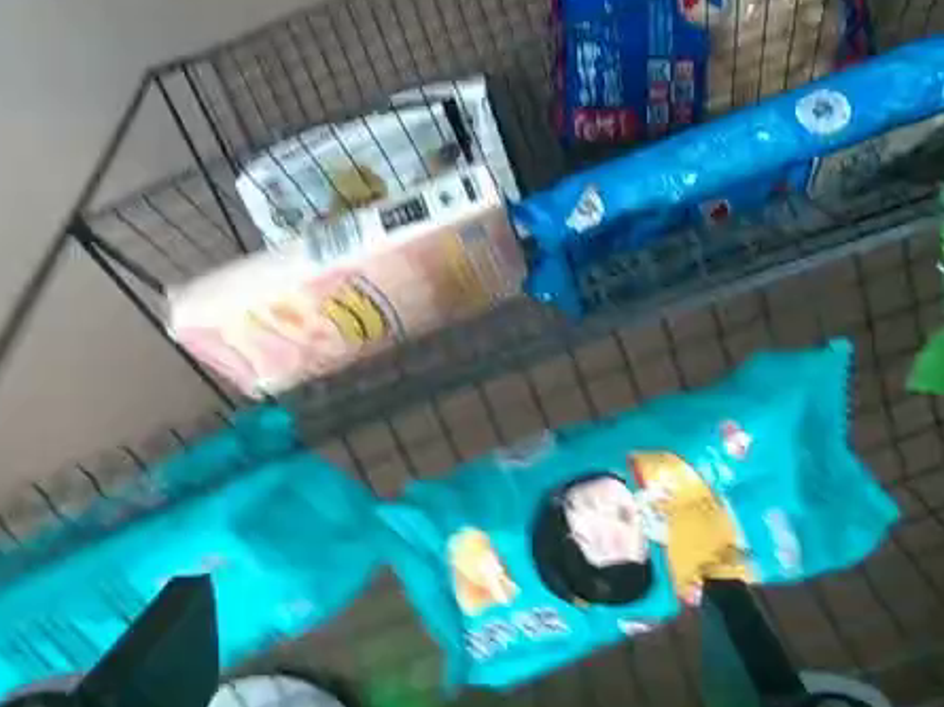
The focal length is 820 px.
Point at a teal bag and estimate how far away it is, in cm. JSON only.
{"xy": [565, 542], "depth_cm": 19.1}
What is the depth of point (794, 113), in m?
0.348
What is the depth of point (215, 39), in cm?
49.8
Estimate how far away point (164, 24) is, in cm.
49.3
